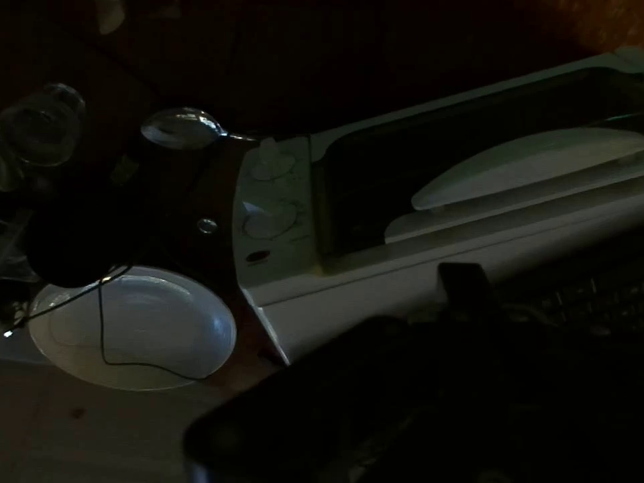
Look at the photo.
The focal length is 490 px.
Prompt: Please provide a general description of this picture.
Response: The picture shows a dimly lit scene with a white toaster oven, a metal spoon, a white oval dish with a thin cable across it, some clear glass-like objects, and dark equipment in the foreground.

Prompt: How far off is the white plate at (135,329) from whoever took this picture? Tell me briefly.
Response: Roughly 23.9 inches.

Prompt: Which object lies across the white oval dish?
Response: A thin dark cable lies across the white oval dish.

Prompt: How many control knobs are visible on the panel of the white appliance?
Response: There are two control knobs on the panel.

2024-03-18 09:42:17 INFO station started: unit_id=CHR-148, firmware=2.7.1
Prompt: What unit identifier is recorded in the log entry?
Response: CHR-148

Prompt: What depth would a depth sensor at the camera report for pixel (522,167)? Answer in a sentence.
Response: It's roughly 11.0 inches from the lens.

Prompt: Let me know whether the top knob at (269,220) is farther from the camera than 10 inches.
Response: yes

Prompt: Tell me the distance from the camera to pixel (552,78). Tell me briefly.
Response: About 16.3 inches from the camera.

